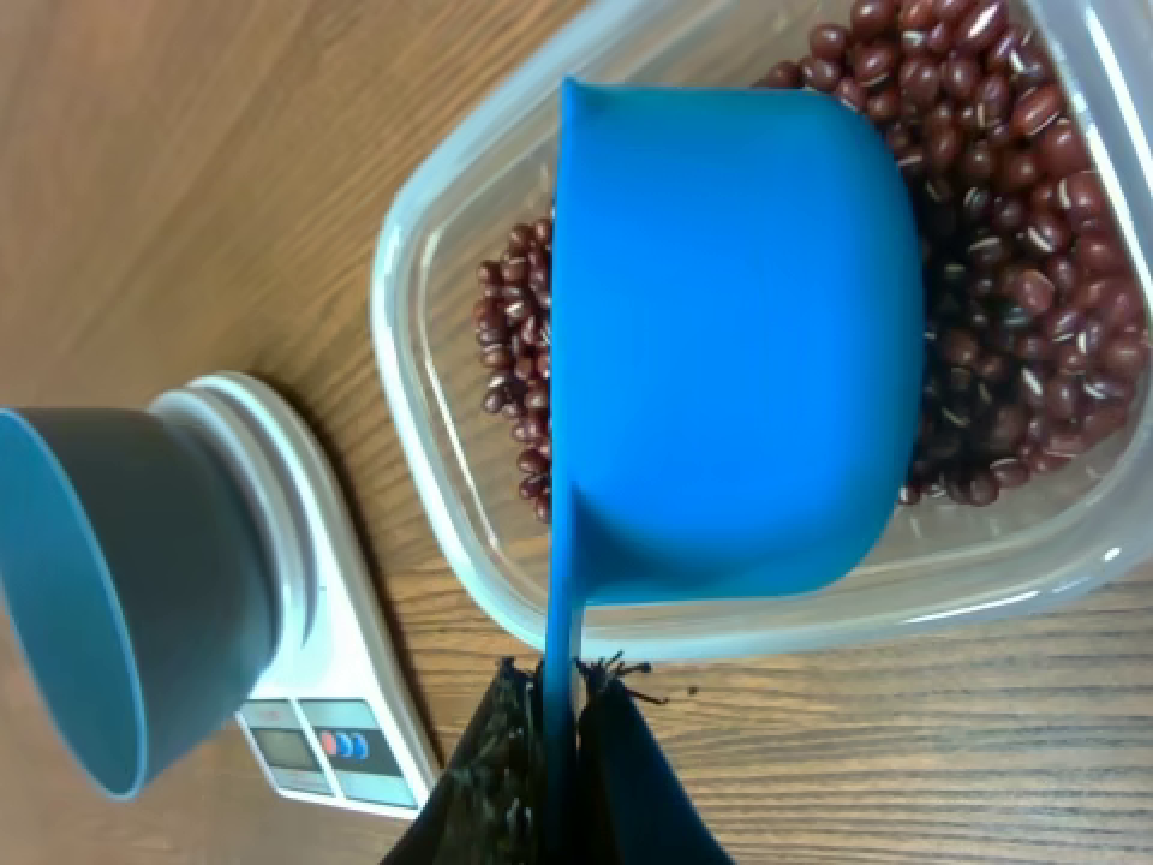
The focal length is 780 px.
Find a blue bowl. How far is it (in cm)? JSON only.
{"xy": [123, 544], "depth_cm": 26.8}
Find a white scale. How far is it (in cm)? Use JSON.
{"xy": [332, 729], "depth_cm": 36.2}
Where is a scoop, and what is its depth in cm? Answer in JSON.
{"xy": [738, 323], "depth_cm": 9.7}
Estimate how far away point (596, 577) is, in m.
0.10
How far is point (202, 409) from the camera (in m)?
0.34
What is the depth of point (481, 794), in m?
0.06
